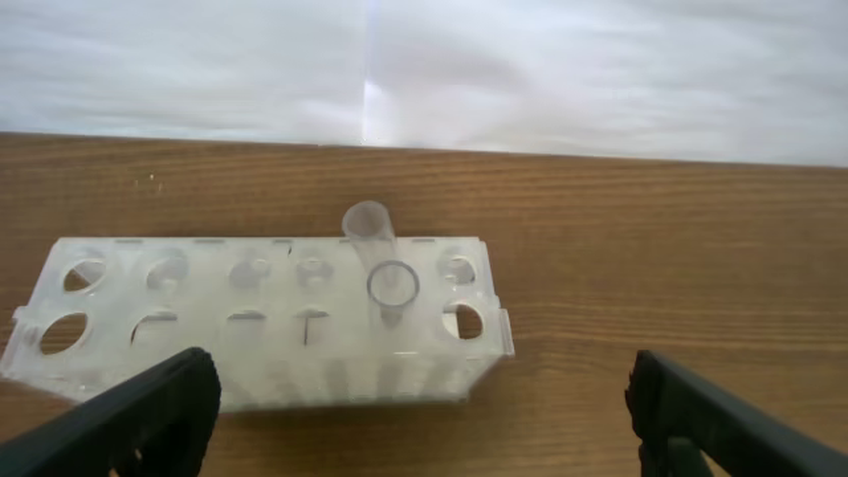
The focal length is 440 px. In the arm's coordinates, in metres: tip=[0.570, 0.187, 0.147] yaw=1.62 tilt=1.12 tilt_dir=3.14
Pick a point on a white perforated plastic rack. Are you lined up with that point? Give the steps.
White perforated plastic rack: pixel (319, 316)
Spot straight below the gripper: (388, 472)
Offset right in the image ≈ -0.035 m
Offset up in the image ≈ 0.045 m
Image right, in the arm's axes = (cos(yaw), sin(yaw)) = (cos(1.62), sin(1.62)) = (-0.049, 0.999)
Image up, in the arm's axes = (-sin(yaw), cos(yaw)) = (-0.999, -0.049)
Move = offset right * image right + offset up * image up = -0.035 * (-0.049, 0.999) + 0.045 * (-0.999, -0.049) = (-0.043, -0.037) m
New position = tip + move = (0.570, 0.187) + (-0.043, -0.037) = (0.527, 0.150) m
Distance to move = sqrt((-0.043)^2 + (-0.037)^2) = 0.057 m
Lined up (within 0.02 m)? 0.057 >= 0.02, so no
